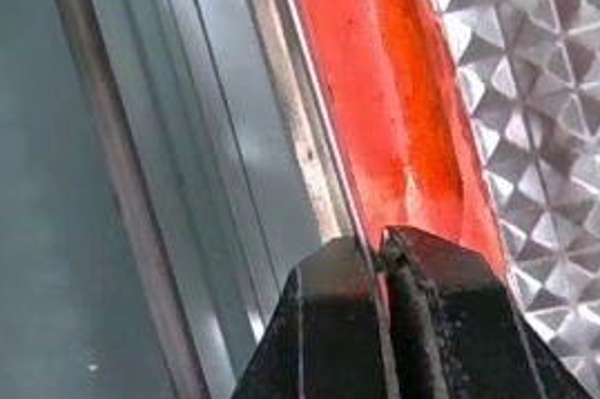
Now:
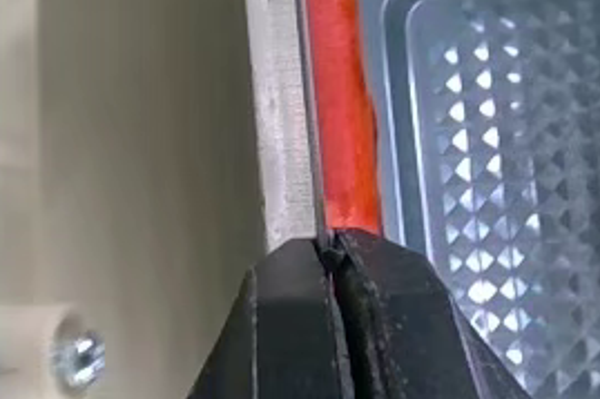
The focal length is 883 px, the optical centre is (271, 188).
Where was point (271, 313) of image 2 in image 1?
on the gripper
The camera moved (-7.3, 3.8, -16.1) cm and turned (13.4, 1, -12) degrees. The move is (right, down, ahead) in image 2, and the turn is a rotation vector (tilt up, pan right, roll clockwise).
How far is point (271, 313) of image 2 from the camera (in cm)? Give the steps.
Same point in image 1: it moves with the camera, so can't triangulate
Depth by eye: about 7.3 cm
